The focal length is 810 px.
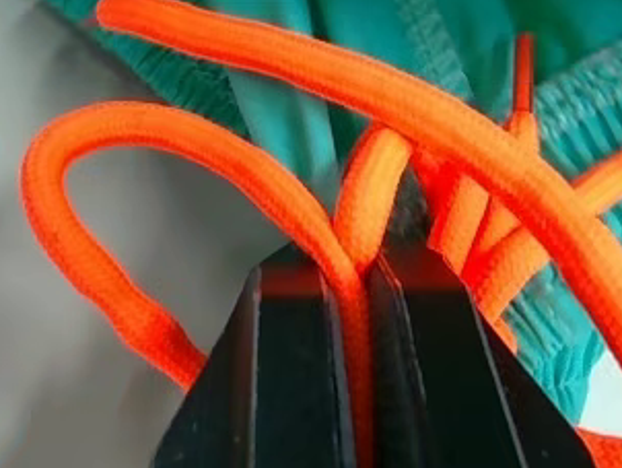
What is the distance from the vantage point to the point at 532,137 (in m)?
0.106

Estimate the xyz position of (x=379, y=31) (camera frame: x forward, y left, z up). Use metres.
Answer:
(0.110, -0.010, 0.028)

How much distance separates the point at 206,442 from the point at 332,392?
1.1 cm

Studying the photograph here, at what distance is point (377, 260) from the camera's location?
0.273ft

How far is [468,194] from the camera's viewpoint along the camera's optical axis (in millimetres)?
95

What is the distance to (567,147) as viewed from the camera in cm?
11.1

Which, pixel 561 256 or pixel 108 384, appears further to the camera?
pixel 108 384

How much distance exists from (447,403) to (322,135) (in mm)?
42

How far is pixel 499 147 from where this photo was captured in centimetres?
8.2

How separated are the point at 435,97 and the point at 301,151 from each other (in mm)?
20

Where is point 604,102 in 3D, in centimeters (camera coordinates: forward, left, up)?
(10.9, -4.0, 1.8)

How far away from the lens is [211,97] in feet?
0.375

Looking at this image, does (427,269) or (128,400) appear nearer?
(427,269)

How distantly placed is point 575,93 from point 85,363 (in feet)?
0.252

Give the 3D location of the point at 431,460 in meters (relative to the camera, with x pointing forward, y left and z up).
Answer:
(0.063, -0.009, -0.017)

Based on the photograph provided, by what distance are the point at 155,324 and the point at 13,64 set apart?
0.053 meters

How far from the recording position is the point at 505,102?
0.363 feet

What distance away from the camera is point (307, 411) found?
0.065m

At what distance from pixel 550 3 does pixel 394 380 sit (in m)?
0.062

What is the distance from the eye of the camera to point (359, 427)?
7.9 cm
